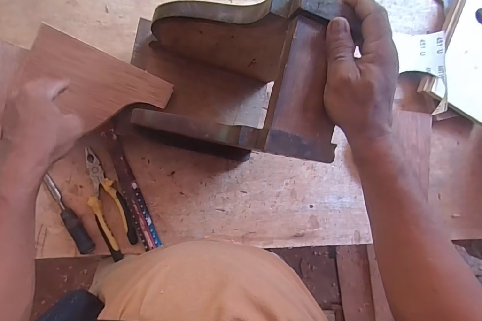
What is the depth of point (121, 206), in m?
0.532
